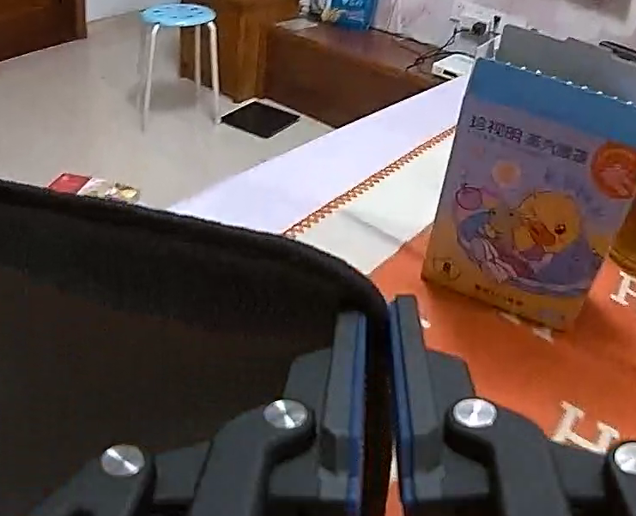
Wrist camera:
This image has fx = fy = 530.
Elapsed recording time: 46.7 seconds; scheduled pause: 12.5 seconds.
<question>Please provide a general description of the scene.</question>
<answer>A gripper holds the edge of a dark item beside a table covered with an orange and white cloth. An open, colourful box with a cartoon duck stands on the table. A stool with a blue seat and wooden furniture are visible in the background.</answer>
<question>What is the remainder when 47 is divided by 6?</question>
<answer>5</answer>
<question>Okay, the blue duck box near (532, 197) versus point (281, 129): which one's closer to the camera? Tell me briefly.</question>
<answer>Looks like the blue duck box near (532, 197).</answer>
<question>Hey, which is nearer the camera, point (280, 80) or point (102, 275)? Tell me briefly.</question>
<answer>Point (102, 275) sits closer.</answer>
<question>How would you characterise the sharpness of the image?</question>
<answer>Somewhat soft and slightly blurry</answer>
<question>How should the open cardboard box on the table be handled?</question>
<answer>It should be gripped gently by its sides so that the thin cardboard is not crushed.</answer>
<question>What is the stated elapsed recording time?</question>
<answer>46.7 seconds</answer>
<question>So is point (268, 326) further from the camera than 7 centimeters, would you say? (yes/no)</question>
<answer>Yes</answer>
